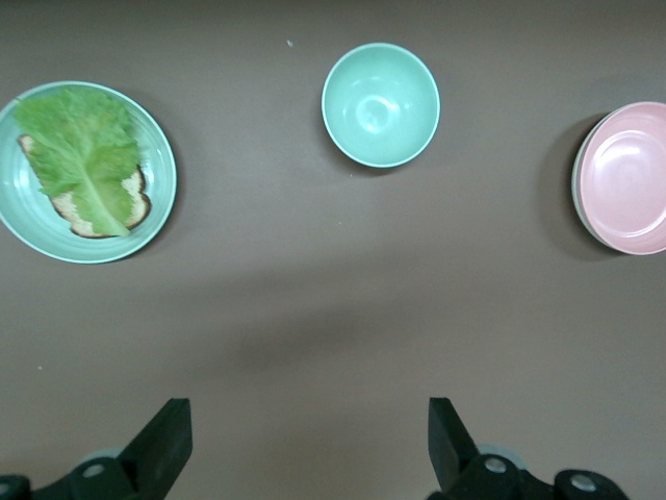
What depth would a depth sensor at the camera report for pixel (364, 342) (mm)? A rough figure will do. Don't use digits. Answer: Five hundred thirty millimetres
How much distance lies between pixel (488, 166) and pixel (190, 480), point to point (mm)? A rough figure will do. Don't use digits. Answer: Five hundred sixty-five millimetres
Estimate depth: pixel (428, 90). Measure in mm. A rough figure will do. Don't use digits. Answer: Four hundred sixty-one millimetres
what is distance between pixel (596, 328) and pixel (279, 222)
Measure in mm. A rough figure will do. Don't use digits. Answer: Four hundred seventy millimetres
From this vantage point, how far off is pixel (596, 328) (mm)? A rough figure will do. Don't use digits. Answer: Five hundred seventy millimetres
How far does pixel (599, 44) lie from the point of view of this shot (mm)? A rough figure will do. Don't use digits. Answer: Five hundred twenty-five millimetres
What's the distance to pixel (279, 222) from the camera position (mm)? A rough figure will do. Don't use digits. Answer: Five hundred one millimetres
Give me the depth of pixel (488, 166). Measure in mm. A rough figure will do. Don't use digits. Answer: Five hundred twenty-five millimetres
